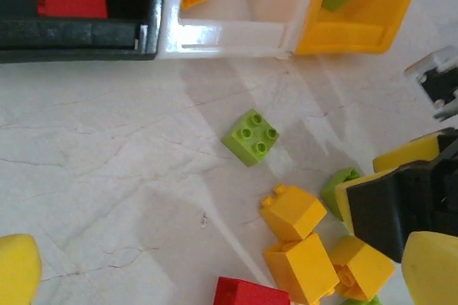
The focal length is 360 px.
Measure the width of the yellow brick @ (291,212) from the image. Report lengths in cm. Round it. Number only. 4
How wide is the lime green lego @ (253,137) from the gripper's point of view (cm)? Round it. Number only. 3
